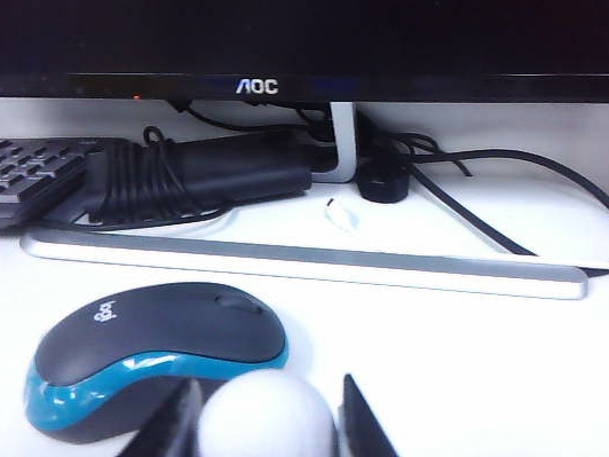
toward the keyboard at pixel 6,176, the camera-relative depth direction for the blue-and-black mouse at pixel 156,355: farther
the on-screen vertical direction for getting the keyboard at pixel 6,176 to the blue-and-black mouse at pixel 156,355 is down
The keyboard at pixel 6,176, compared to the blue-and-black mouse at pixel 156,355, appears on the left side in the image.
